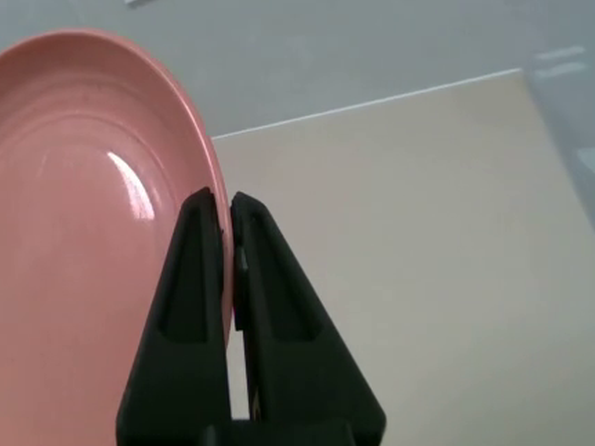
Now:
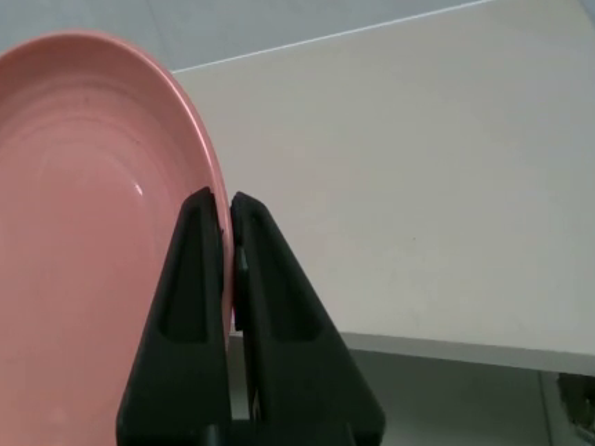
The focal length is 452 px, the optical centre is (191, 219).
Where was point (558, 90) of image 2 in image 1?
[520, 203]
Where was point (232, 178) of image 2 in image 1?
hidden
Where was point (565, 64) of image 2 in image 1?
[525, 170]
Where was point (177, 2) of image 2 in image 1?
hidden
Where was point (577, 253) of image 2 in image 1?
[547, 417]
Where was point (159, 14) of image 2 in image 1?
hidden
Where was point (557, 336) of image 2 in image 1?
out of view
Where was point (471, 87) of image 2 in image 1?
[436, 194]
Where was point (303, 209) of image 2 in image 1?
hidden
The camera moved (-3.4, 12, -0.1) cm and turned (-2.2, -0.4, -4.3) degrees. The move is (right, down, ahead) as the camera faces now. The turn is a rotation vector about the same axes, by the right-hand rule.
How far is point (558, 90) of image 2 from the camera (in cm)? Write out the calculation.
Same point in image 1: (520, 203)
Lens distortion: too large to triangulate
Depth by eye ~ 44.3 cm
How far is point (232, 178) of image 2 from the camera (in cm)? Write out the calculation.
Same point in image 1: hidden, so can't triangulate
Depth by eye ~ 53.7 cm
